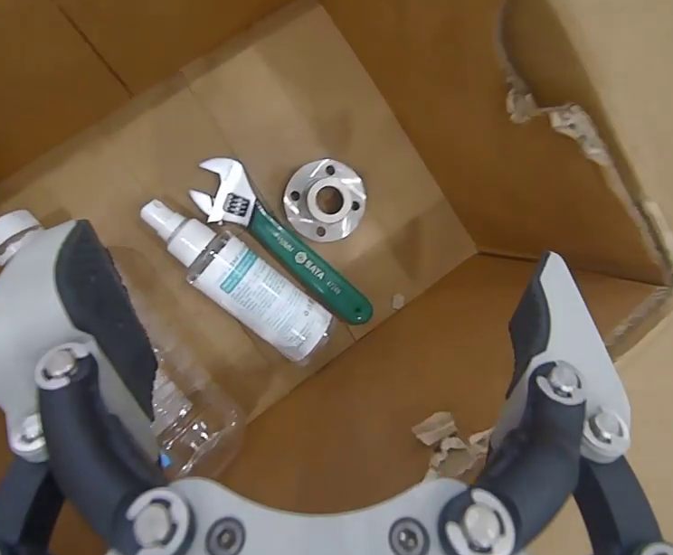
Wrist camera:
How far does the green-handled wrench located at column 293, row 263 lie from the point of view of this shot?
Around 292 millimetres.
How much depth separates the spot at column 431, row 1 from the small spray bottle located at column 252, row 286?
About 64 millimetres further away.
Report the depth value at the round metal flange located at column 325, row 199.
It's about 297 millimetres away.
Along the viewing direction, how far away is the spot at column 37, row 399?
It's roughly 74 millimetres from the lens.
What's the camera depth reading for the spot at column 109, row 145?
Approximately 264 millimetres.
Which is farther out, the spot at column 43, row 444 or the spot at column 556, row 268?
I'd go with the spot at column 556, row 268.
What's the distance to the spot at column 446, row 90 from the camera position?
Around 232 millimetres.
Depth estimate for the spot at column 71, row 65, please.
185 millimetres.
